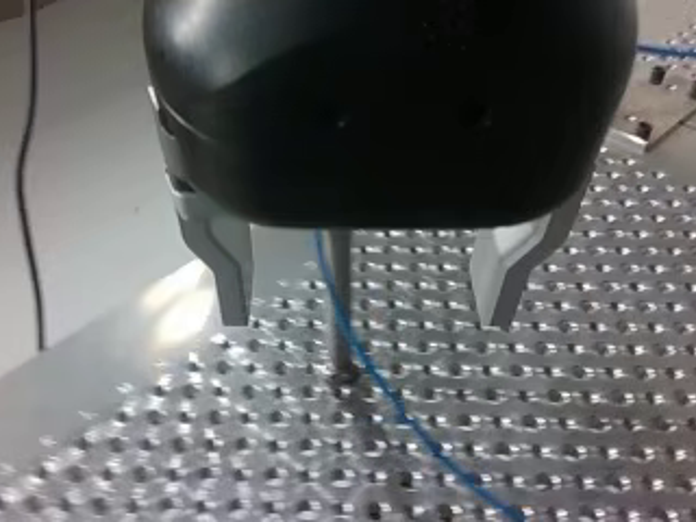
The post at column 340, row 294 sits twenty-seven centimetres from the camera.
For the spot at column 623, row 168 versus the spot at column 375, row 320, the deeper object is the spot at column 623, row 168.
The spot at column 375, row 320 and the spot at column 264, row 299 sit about six centimetres from each other.
